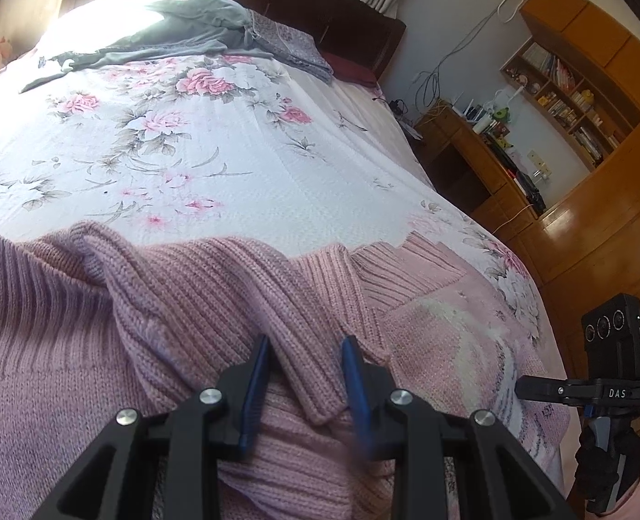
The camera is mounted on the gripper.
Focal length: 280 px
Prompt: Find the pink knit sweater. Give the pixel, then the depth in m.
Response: (195,307), 0.10 meters

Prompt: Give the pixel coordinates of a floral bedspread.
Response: (195,160)

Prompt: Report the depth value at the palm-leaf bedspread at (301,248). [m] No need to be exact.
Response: not in this picture

